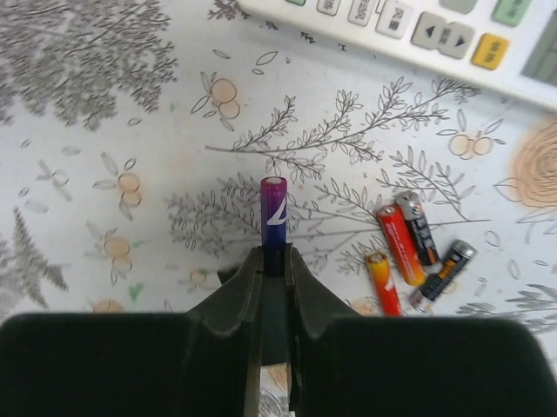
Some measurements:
Question: Could you check if the white plastic remote at pixel (409, 30) is closer to the camera than 6.8 cm?
Answer: No

Question: How much distance separates the camera from the clamped blue-purple battery at pixel (273, 208) in centimeters? Just the number.
Answer: 13

Question: Depth reading at the flower-printed table cover at pixel (104, 113) in centimeters? Just the number.
Answer: 14

Question: what is distance between the flower-printed table cover at pixel (104, 113) and pixel (365, 320)
[centimeters] Just the number.
Answer: 15

Question: Checking: how far is pixel (45, 157) from my camera right now in centimeters? Just the number.
Answer: 15

Question: Has pixel (367, 103) got more than 20 cm of space between it and the camera?
Answer: No

